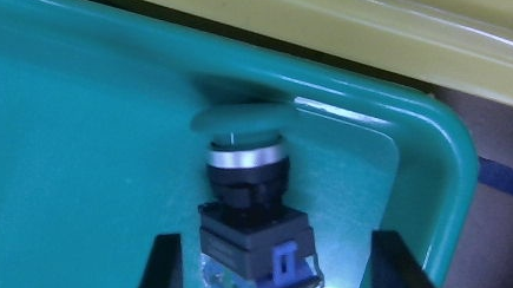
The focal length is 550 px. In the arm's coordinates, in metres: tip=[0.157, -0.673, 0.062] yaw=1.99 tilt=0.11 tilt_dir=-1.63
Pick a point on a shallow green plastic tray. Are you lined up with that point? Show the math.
Shallow green plastic tray: pixel (28, 151)
Going straight down, the gripper lands at: (277, 230)
Gap right in the picture ≈ -0.100 m
Gap up in the picture ≈ 0.022 m
Picture right, in the arm's axes = (cos(yaw), sin(yaw)) = (cos(1.99), sin(1.99)) = (-0.407, 0.913)
Picture up, in the arm's axes = (-sin(yaw), cos(yaw)) = (-0.913, -0.407)
Move = gap right * picture right + gap up * picture up = -0.100 * (-0.407, 0.913) + 0.022 * (-0.913, -0.407) = (0.021, -0.100) m
Goal = tip + move = (0.157, -0.673) + (0.021, -0.100) = (0.178, -0.773) m
Length of the move = sqrt(0.021^2 + (-0.100)^2) = 0.102 m
Lined up (within 0.02 m)? 0.102 >= 0.02, so no
